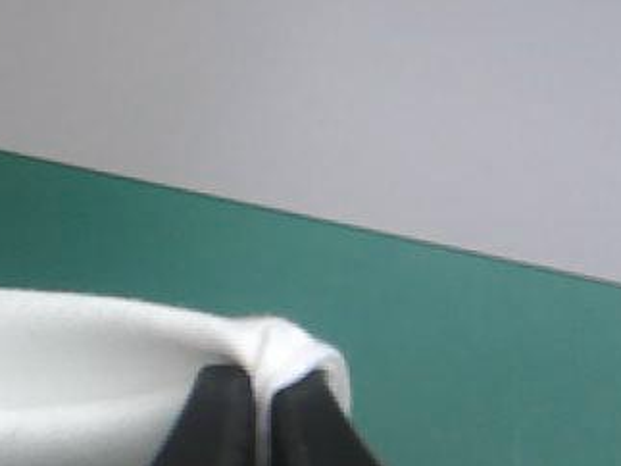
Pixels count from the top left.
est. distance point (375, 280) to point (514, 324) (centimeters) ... 9
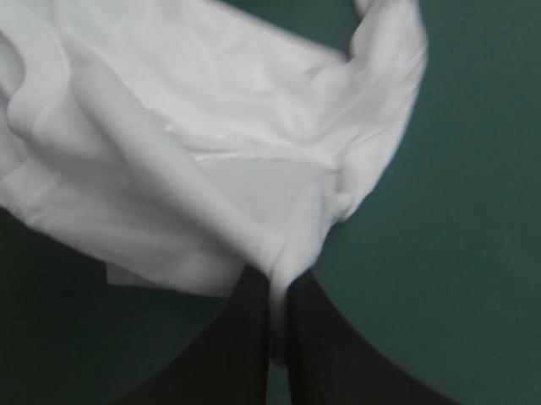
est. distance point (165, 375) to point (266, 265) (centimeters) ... 5
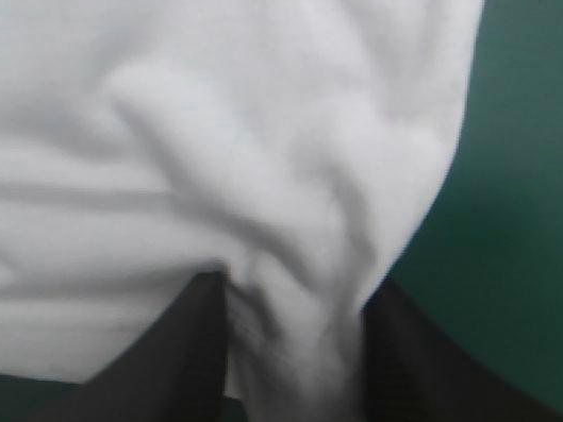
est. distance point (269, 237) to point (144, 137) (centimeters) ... 3
